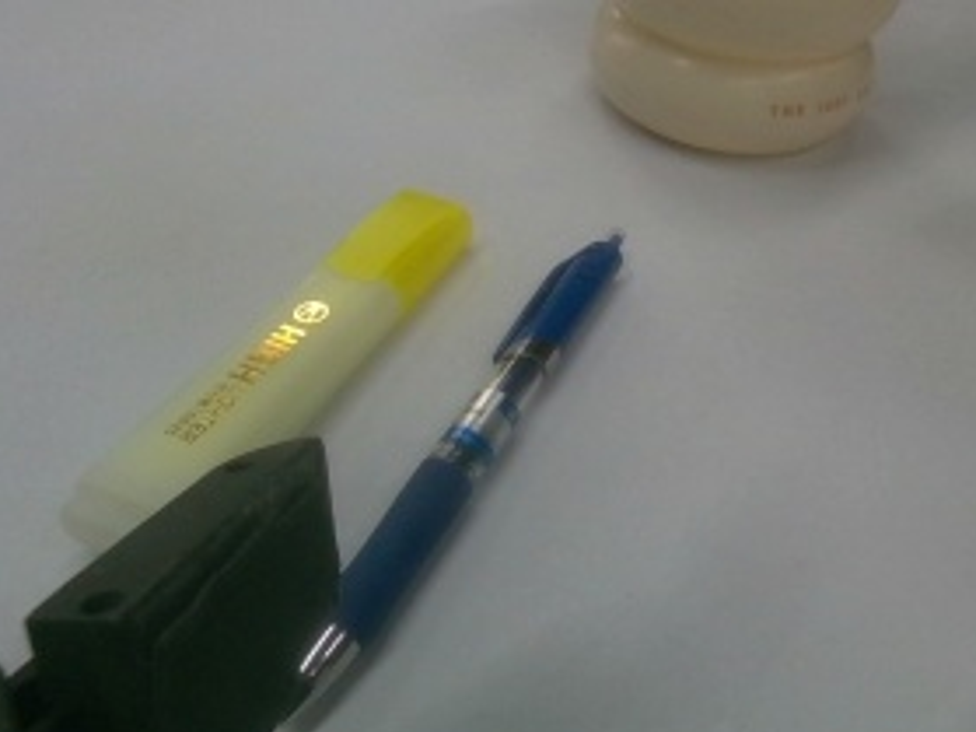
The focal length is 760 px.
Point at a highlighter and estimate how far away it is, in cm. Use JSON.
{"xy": [250, 404], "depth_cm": 15.4}
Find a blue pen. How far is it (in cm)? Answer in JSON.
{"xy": [390, 562], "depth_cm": 14.0}
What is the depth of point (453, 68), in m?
0.288
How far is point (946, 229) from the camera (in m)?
0.245
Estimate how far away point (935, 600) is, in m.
0.154
